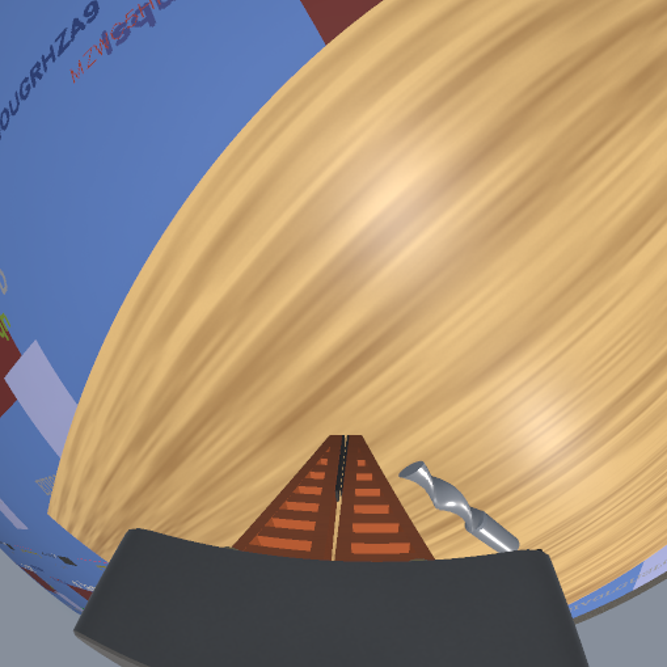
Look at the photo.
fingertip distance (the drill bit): 5cm
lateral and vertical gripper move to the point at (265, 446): 3cm to the left, 1cm down
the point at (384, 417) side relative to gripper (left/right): Right
